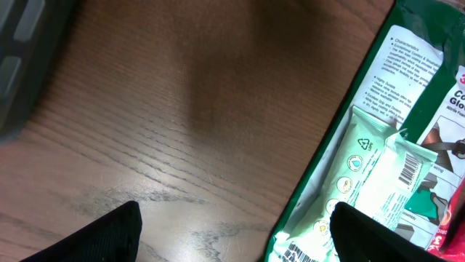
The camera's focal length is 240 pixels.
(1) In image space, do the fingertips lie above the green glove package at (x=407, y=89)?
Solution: nope
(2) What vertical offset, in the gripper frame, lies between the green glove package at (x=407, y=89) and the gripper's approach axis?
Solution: up 1.7 centimetres
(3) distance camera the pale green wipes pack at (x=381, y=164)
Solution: approx. 18.5 centimetres
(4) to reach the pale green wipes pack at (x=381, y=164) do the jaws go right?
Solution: yep
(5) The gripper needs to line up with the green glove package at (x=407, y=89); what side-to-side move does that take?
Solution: right 14.8 centimetres
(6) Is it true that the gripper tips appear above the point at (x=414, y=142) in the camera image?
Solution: nope
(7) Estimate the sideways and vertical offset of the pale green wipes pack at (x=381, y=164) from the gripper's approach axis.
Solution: right 11.7 centimetres and down 3.2 centimetres
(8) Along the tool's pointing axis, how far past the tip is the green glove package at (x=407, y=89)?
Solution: approx. 12.3 centimetres
